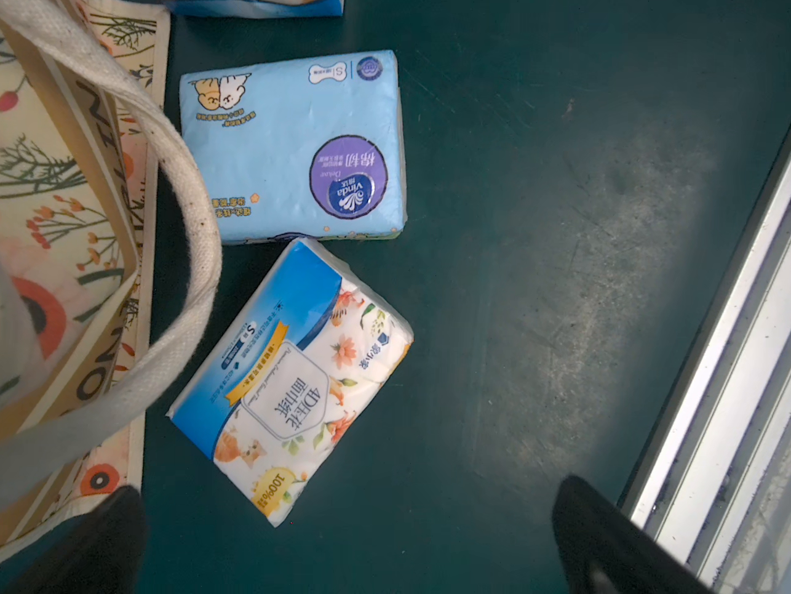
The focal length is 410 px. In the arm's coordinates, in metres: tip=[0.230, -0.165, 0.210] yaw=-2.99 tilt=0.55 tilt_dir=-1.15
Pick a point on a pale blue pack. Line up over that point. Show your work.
Pale blue pack: at (293, 128)
Going straight down, the gripper lands at: (385, 358)
Error right in the picture ~ -0.054 m
Error up in the picture ~ 0.124 m
Picture right, in the arm's axes = (cos(yaw), sin(yaw)) = (cos(-2.99), sin(-2.99)) = (-0.989, -0.151)
Picture up, in the arm's axes = (-sin(yaw), cos(yaw)) = (0.151, -0.989)
Move = error right * picture right + error up * picture up = -0.054 * (-0.989, -0.151) + 0.124 * (0.151, -0.989) = (0.072, -0.114) m
Target = tip + move = (0.230, -0.165) + (0.072, -0.114) = (0.302, -0.279) m
Distance to move = sqrt(0.072**2 + (-0.114)**2) = 0.135 m
Lined up already (within 0.02 m)? 0.135 >= 0.02, so no
